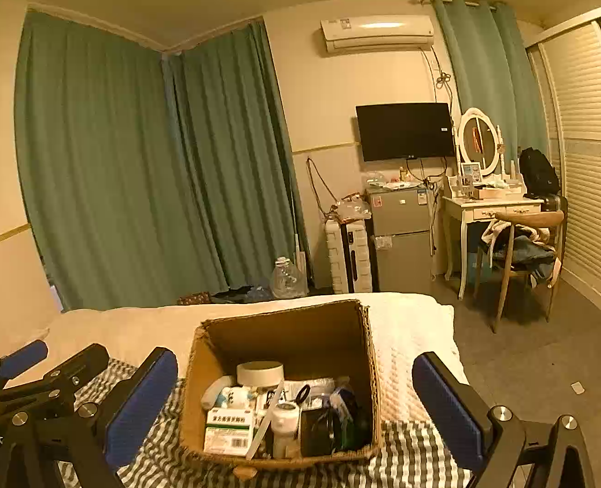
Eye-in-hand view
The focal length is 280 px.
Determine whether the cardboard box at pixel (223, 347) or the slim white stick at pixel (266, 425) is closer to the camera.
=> The slim white stick
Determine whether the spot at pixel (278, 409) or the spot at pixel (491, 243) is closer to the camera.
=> The spot at pixel (278, 409)
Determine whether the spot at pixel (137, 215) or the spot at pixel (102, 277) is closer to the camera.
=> The spot at pixel (102, 277)
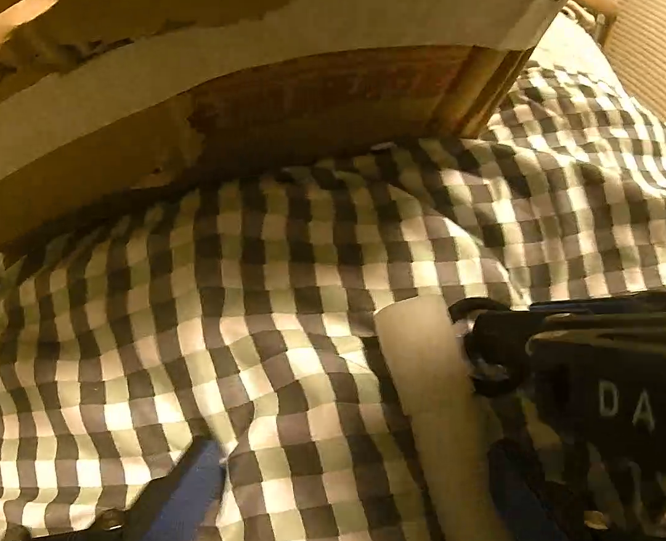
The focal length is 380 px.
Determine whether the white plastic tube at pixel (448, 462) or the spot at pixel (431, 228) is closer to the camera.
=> The white plastic tube at pixel (448, 462)
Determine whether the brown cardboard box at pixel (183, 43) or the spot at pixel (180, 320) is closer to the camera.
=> The brown cardboard box at pixel (183, 43)
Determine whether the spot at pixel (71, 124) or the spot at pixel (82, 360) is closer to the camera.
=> The spot at pixel (71, 124)
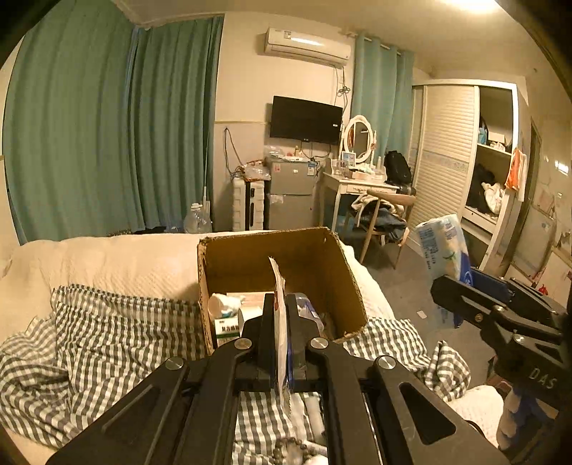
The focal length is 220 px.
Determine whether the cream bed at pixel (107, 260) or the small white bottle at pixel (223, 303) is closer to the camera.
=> The small white bottle
